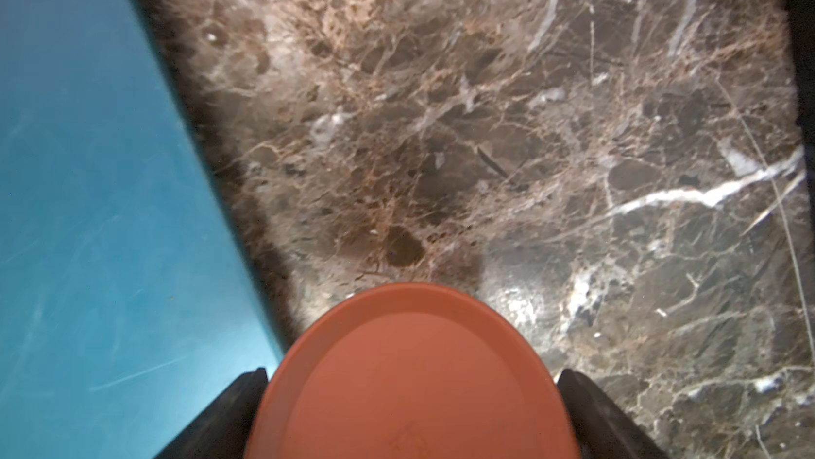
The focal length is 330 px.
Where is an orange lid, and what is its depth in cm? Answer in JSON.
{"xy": [466, 392], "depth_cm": 7.6}
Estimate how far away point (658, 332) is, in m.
0.141
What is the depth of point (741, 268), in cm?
13.9
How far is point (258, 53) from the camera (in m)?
0.128
